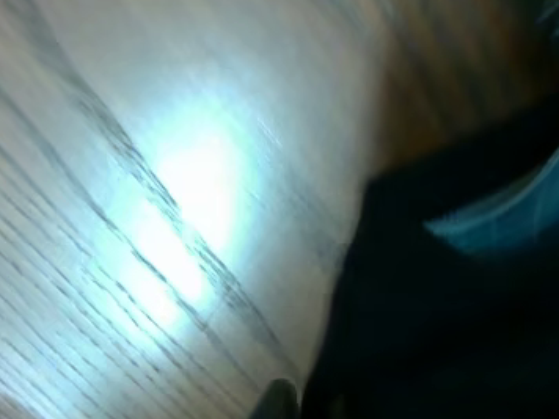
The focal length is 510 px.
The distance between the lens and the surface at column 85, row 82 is 13.6 centimetres.
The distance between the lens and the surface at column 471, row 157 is 12.6 centimetres.
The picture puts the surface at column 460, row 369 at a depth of 14.5 centimetres.
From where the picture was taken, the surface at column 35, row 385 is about 17.7 centimetres away.
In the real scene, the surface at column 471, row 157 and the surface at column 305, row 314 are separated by 6.5 centimetres, point to point.
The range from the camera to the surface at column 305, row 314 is 15.0 centimetres.
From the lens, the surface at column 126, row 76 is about 13.4 centimetres away.
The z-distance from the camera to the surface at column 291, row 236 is 14.2 centimetres.
